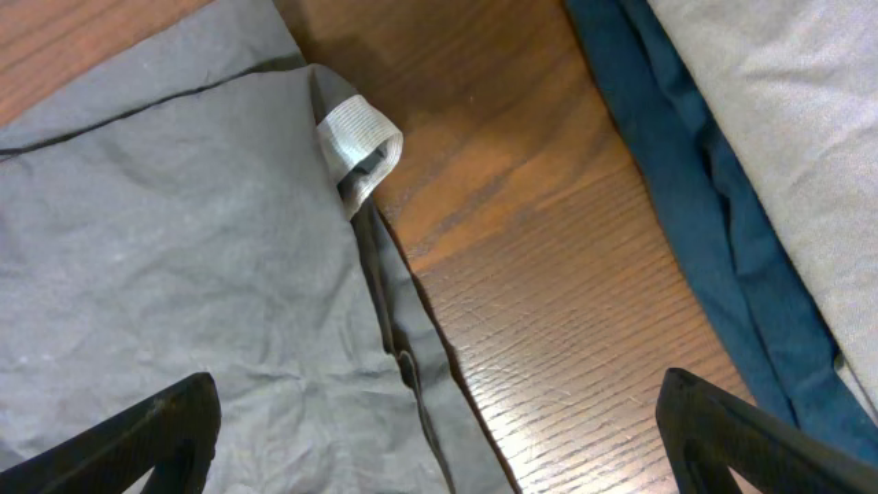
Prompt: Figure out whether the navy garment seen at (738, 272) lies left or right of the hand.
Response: Right, that's it.

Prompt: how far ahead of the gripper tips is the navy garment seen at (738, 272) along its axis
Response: 99 millimeters more.

